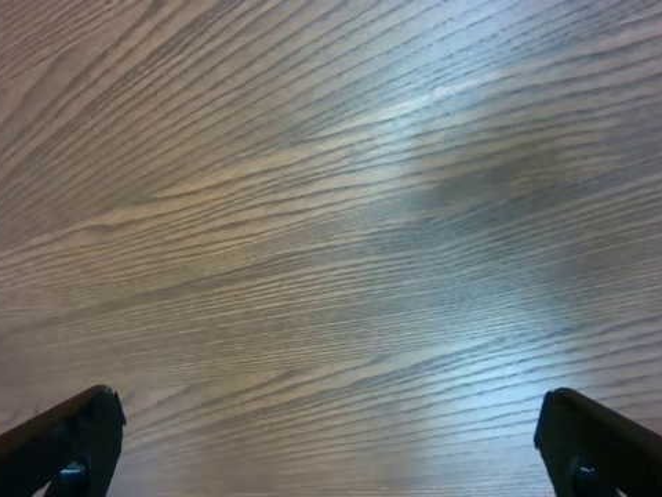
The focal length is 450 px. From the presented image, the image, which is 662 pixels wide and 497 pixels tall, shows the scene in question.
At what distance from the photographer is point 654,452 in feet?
0.21

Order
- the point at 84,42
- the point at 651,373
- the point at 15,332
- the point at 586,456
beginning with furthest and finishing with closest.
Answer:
the point at 15,332
the point at 84,42
the point at 651,373
the point at 586,456

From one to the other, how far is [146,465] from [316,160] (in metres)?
0.36

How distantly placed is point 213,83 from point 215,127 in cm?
2.9

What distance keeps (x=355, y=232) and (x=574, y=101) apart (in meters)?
0.15

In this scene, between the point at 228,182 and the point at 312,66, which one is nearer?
the point at 312,66

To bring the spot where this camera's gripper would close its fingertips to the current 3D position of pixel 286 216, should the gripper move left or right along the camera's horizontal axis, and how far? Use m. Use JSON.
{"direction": "left", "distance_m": 0.031}

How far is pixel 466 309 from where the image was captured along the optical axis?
29.7 cm

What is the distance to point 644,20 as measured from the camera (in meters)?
0.22

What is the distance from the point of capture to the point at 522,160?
0.848ft

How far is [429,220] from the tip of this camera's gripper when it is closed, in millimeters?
208

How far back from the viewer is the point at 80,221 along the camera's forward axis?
375mm

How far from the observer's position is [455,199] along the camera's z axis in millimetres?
277

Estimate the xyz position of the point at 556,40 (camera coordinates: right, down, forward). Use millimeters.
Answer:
(120, -110, 235)

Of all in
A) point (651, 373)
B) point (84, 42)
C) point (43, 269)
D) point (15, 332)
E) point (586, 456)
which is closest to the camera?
point (586, 456)

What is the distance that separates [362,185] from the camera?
292mm

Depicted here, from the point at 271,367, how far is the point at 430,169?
20.2 centimetres

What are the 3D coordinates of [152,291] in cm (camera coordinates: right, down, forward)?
(-15.0, 3.6, 37.5)

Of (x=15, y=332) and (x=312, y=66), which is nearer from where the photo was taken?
(x=312, y=66)

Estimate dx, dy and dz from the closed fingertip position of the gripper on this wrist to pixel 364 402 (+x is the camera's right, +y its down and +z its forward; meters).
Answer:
(0.027, 0.084, 0.250)

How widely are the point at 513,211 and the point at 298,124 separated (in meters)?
0.15

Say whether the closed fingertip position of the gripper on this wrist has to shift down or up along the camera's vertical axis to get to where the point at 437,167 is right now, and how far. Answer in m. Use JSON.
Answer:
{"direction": "up", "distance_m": 0.084}

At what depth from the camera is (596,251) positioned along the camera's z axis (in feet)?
0.86

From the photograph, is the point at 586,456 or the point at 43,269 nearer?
the point at 586,456

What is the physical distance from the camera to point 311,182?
302 mm

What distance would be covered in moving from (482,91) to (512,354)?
6.64 inches

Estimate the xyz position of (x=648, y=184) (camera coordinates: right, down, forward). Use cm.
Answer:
(17.4, -3.5, 24.3)
